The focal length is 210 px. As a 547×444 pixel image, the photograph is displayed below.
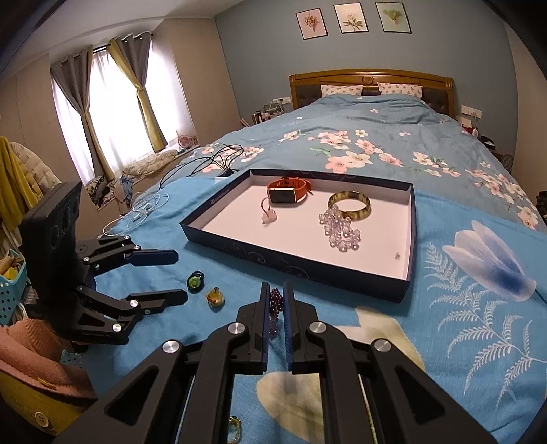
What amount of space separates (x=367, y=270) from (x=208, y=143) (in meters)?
2.71

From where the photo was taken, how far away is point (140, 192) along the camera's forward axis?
1.83 meters

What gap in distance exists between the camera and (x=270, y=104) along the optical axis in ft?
7.55

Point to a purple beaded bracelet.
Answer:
(276, 301)

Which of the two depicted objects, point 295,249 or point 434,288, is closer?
point 434,288

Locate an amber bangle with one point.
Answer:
(349,204)

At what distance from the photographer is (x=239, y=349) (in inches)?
2.81

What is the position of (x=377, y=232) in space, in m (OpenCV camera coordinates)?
(0.127, -0.005, 0.236)

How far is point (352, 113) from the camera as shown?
1.15 metres

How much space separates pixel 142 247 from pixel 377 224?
1.232 feet

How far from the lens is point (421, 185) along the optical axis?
0.42 meters

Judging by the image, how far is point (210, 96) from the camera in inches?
86.03

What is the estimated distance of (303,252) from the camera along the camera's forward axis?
24.0 centimetres

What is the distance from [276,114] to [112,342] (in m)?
2.72

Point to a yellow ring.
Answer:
(215, 297)

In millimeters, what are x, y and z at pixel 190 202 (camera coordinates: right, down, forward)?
(-169, -69, 397)

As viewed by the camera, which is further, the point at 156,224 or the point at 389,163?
the point at 389,163

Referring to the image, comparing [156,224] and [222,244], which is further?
[156,224]

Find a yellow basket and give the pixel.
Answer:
[22,398]

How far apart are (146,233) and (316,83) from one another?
2.29 metres

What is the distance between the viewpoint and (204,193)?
411mm

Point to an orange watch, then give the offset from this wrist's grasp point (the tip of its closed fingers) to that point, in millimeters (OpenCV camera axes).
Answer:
[289, 191], offset (21, -104, 182)

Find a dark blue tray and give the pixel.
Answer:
(301,266)
